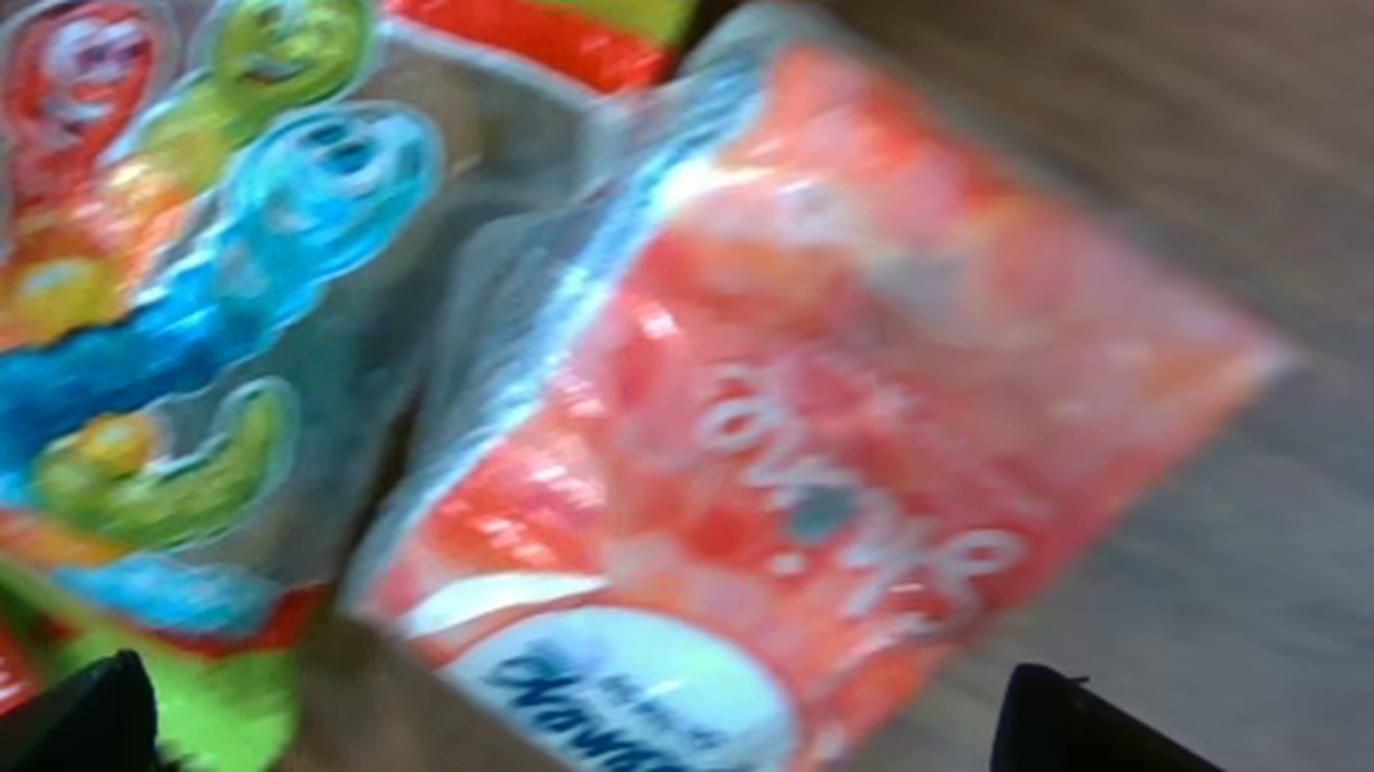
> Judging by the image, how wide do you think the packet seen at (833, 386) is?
From the image, the width of the packet seen at (833, 386) is estimated at 6.4 cm.
